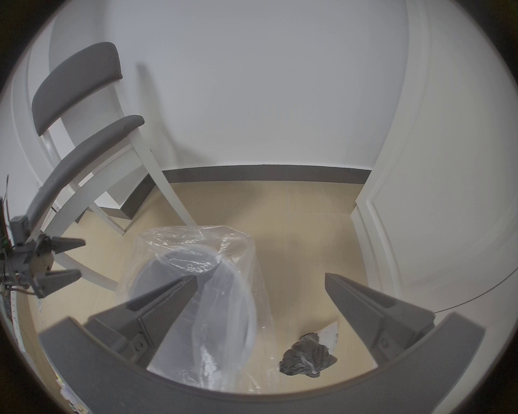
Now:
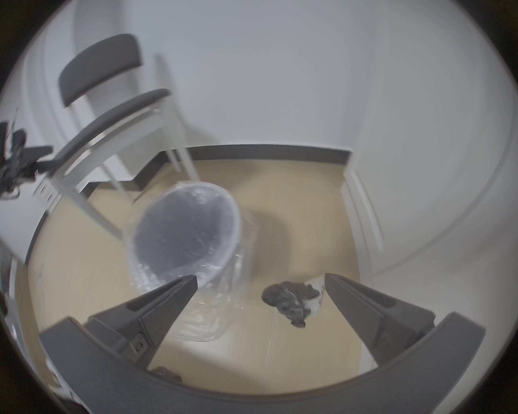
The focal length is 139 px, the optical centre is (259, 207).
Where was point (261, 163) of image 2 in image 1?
[262, 185]
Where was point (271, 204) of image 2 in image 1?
[276, 239]
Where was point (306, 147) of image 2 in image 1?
[312, 166]
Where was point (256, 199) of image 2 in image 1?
[260, 233]
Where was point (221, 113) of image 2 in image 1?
[214, 131]
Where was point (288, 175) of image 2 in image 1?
[292, 200]
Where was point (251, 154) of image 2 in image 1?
[251, 175]
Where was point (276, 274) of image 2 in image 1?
[287, 322]
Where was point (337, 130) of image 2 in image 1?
[346, 147]
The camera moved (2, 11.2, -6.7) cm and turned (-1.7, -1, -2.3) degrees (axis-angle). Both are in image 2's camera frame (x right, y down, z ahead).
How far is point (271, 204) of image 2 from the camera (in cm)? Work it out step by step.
Same point in image 1: (276, 239)
Lens distortion: small
With the camera's turn undone = (276, 239) rotated by (1.7, 1, 2.3) degrees = (277, 235)
Disparity in y = 235 - 204 = 31 px
Pixels from centre = 235 - 207 = 28 px
Depth = (focal length · move down - pixels from centre · move ahead) / disparity = (139 · 11.2 - 28 · (-6.7)) / 31 = (1556.8 - (-187.6)) / 31 = 1744.4 / 31 = 56.3 cm
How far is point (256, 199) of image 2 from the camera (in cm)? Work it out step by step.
Same point in image 1: (260, 233)
Lens distortion: small
With the camera's turn undone = (260, 233) rotated by (1.7, 1, 2.3) degrees = (261, 229)
Disparity in y = 229 - 199 = 30 px
Pixels from centre = 229 - 207 = 22 px
Depth = (focal length · move down - pixels from centre · move ahead) / disparity = (139 · 11.2 - 22 · (-6.7)) / 30 = (1556.8 - (-147.4)) / 30 = 1704.2 / 30 = 56.8 cm
